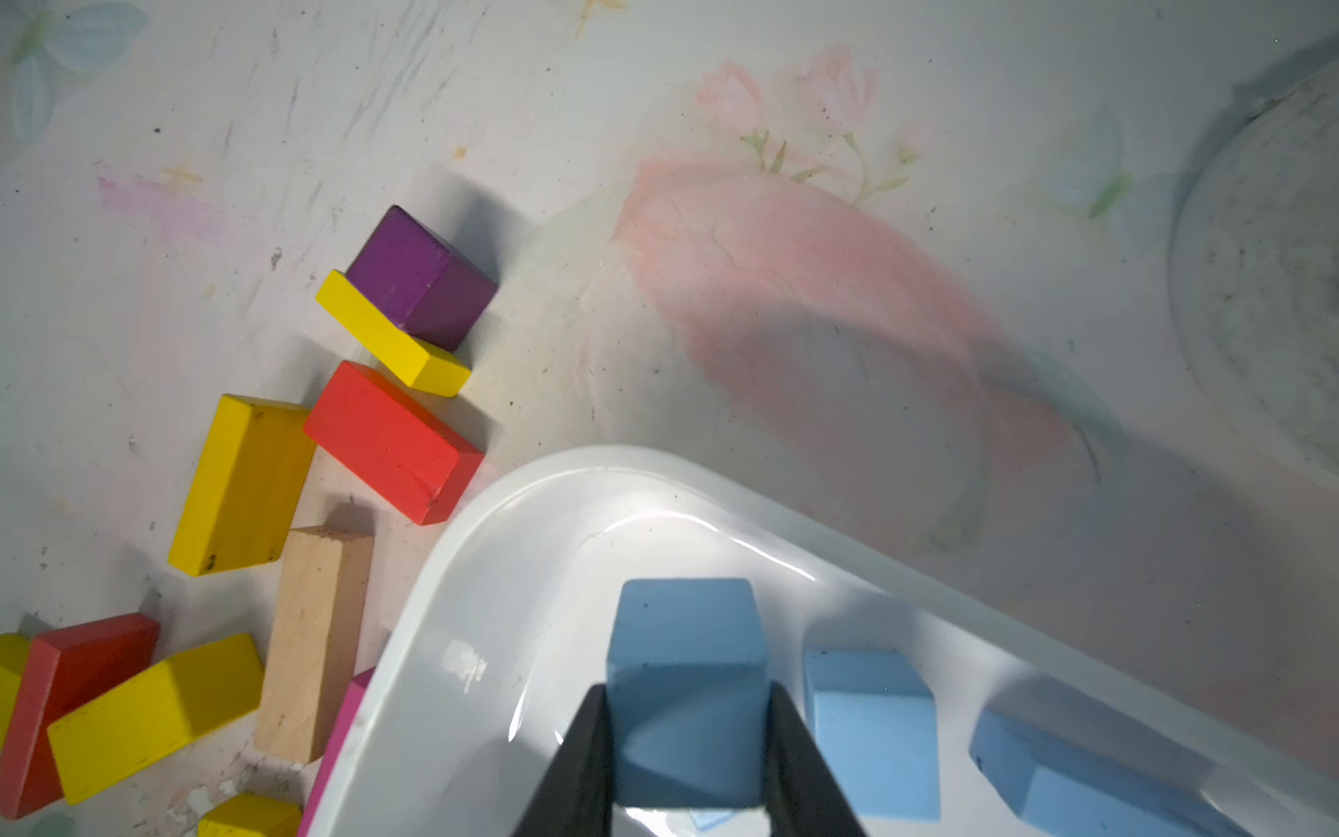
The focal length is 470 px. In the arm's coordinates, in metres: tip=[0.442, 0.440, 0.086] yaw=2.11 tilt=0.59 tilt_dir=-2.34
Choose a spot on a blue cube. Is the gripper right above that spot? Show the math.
Blue cube: at (867, 695)
Where the gripper would land: (679, 703)
Gap right in the picture ≈ 0.043 m
Gap up in the picture ≈ -0.010 m
Picture right, in the arm's axes = (cos(yaw), sin(yaw)) = (cos(2.11), sin(2.11)) = (-0.513, 0.858)
Picture up, in the arm's axes = (-sin(yaw), cos(yaw)) = (-0.858, -0.513)
Move = gap right * picture right + gap up * picture up = 0.043 * (-0.513, 0.858) + (-0.010) * (-0.858, -0.513) = (-0.013, 0.042) m
Goal = tip + move = (0.442, 0.440) + (-0.013, 0.042) = (0.429, 0.482) m
Distance to move = sqrt((-0.013)^2 + 0.042^2) = 0.044 m
Lined up (within 0.02 m)? 0.044 >= 0.02, so no
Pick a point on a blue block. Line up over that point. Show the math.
Blue block: at (685, 687)
Where the gripper would land: (679, 703)
Gap right in the picture ≈ 0.003 m
Gap up in the picture ≈ 0.007 m
Picture right, in the arm's axes = (cos(yaw), sin(yaw)) = (cos(2.11), sin(2.11)) = (-0.513, 0.858)
Picture up, in the arm's axes = (-sin(yaw), cos(yaw)) = (-0.858, -0.513)
Move = gap right * picture right + gap up * picture up = 0.003 * (-0.513, 0.858) + 0.007 * (-0.858, -0.513) = (-0.008, -0.001) m
Goal = tip + move = (0.442, 0.440) + (-0.008, -0.001) = (0.434, 0.439) m
Distance to move = sqrt((-0.008)^2 + (-0.001)^2) = 0.008 m
Lined up before moving (within 0.02 m)? 0.008 < 0.02, so yes
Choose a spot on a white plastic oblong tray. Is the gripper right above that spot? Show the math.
White plastic oblong tray: at (495, 664)
Where the gripper would land: (679, 703)
Gap right in the picture ≈ -0.069 m
Gap up in the picture ≈ -0.014 m (measured in the arm's xy plane; from this camera angle, the point appears above the landing spot)
Picture right, in the arm's axes = (cos(yaw), sin(yaw)) = (cos(2.11), sin(2.11)) = (-0.513, 0.858)
Picture up, in the arm's axes = (-sin(yaw), cos(yaw)) = (-0.858, -0.513)
Move = gap right * picture right + gap up * picture up = -0.069 * (-0.513, 0.858) + (-0.014) * (-0.858, -0.513) = (0.047, -0.052) m
Goal = tip + move = (0.442, 0.440) + (0.047, -0.052) = (0.489, 0.388) m
Distance to move = sqrt(0.047^2 + (-0.052)^2) = 0.070 m
Lined up (within 0.02 m)? 0.070 >= 0.02, so no
